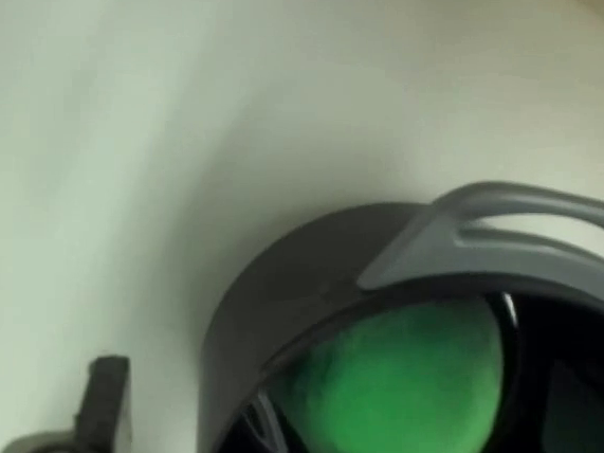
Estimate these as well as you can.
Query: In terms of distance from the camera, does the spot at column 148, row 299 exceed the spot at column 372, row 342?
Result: Yes.
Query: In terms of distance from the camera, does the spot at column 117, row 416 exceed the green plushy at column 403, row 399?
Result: No.
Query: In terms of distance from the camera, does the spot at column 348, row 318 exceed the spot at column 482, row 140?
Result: No.
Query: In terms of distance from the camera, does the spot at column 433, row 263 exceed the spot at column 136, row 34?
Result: No.
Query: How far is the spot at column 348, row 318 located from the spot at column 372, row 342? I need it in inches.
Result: 1 inch.
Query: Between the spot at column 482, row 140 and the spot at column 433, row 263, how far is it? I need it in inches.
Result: 4 inches.
